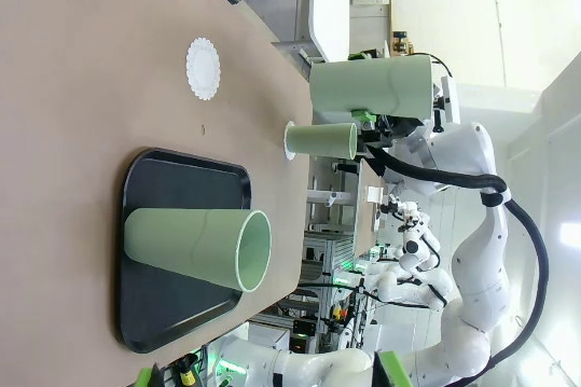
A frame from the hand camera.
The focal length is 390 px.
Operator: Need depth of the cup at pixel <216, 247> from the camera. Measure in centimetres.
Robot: 37.4 centimetres.
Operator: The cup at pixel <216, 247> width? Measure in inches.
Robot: 2.8 inches.
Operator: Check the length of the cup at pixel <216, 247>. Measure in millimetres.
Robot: 170 millimetres.
